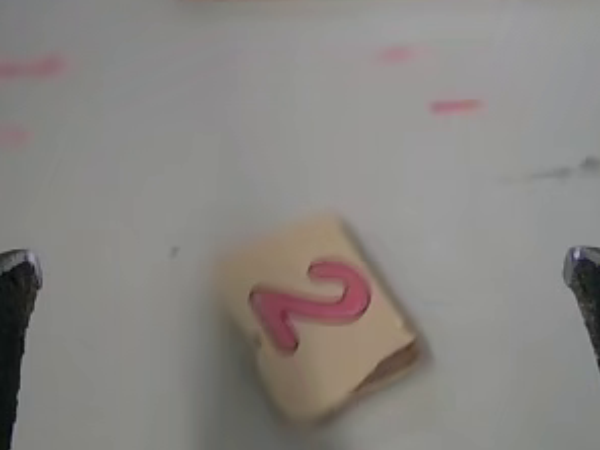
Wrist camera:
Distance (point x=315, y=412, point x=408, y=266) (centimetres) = 3.7
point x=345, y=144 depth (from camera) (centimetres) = 17.4
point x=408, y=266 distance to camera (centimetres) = 15.8
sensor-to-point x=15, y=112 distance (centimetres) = 17.2
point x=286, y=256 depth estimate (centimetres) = 15.5
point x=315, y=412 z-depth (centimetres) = 13.7
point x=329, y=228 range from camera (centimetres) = 15.9
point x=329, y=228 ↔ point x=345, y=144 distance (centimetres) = 2.4
